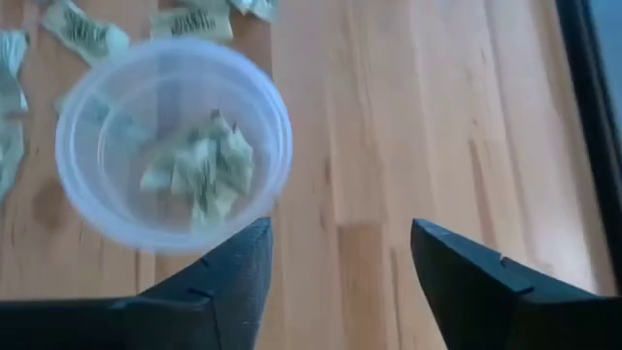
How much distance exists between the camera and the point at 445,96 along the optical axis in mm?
295

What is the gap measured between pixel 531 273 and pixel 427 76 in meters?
0.261

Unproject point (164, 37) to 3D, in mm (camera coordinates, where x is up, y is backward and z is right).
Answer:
(106, -239, -115)

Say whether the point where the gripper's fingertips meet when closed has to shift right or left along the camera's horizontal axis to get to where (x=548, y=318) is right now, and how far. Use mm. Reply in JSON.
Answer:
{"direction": "right", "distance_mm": 28}

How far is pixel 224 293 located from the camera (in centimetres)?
6.3

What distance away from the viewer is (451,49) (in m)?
0.306

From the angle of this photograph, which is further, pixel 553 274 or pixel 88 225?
pixel 553 274

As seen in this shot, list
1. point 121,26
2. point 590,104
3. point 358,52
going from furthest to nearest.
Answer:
point 590,104 → point 358,52 → point 121,26

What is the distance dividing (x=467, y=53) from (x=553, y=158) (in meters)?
0.135

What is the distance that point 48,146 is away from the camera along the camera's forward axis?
21.2cm

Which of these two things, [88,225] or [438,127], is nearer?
[88,225]

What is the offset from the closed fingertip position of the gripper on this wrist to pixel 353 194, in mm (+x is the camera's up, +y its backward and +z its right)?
(4, -149, 20)

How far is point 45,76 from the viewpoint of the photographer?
8.64 inches

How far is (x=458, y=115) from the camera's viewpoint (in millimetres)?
295

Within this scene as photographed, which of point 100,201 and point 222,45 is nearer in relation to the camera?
point 100,201

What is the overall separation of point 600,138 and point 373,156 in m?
0.246

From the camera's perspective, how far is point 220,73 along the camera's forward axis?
0.585 feet

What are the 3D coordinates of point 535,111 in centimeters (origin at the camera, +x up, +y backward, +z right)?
(6.7, -31.8, 22.3)

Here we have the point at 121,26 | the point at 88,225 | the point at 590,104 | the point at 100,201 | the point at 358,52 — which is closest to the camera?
the point at 100,201

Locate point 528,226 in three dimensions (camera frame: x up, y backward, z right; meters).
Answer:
(-0.046, -0.292, 0.198)

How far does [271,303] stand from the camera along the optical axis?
22.9cm

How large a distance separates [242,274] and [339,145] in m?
0.198

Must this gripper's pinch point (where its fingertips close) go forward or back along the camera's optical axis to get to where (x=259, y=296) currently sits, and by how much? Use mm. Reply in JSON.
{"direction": "back", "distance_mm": 20}

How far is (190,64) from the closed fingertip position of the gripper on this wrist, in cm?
13.1

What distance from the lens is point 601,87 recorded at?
12.79 inches

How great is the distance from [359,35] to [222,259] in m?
0.264

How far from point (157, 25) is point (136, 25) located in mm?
16
